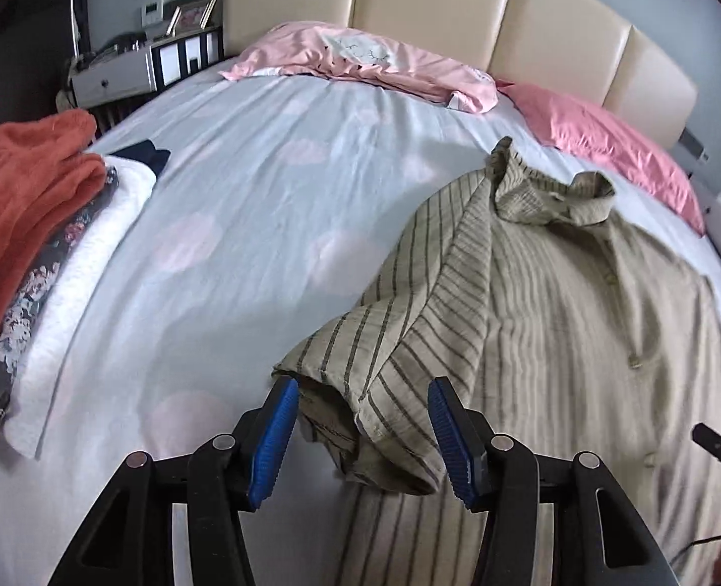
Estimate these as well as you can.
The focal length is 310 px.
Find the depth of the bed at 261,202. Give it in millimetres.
The depth is 285 millimetres.
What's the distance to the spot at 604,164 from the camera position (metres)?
0.535 metres.
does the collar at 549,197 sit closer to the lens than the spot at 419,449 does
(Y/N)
N
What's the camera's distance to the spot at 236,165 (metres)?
I'd say 0.328 metres.
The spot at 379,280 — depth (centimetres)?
I'd estimate 23.1 centimetres.
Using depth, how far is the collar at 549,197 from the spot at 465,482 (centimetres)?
41.3 centimetres
